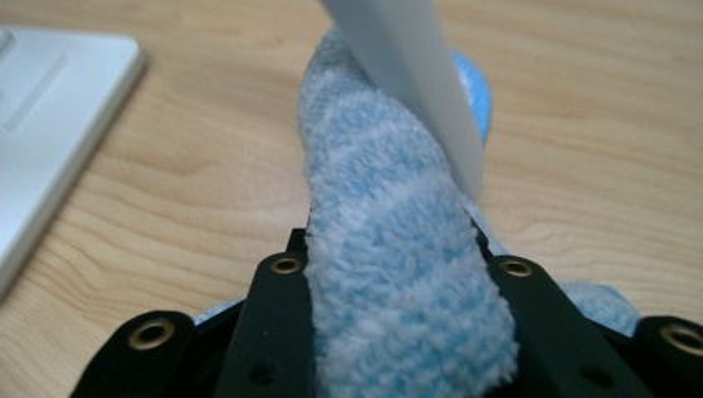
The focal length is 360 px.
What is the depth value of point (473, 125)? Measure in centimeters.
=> 11.5
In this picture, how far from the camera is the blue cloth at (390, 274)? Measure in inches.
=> 2.6
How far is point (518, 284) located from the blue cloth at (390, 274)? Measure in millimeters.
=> 25
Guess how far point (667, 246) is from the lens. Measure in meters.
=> 0.145
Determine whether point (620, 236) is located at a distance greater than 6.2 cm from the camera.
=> yes
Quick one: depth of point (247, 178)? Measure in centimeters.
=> 17.4
